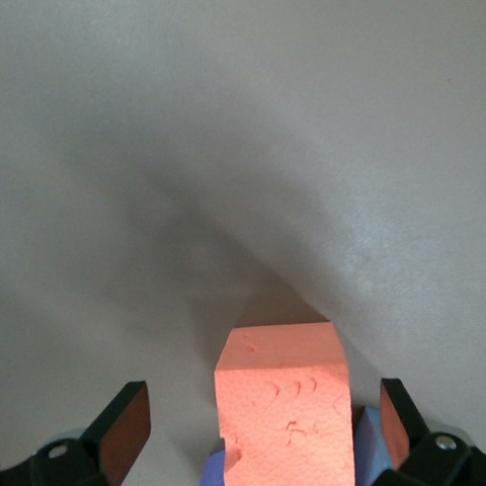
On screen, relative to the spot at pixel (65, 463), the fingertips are higher.
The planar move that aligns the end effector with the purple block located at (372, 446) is 5.3cm right and 4.7cm down.
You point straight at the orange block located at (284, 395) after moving 0.8cm right and 0.6cm down.
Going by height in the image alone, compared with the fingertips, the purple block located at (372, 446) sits lower.
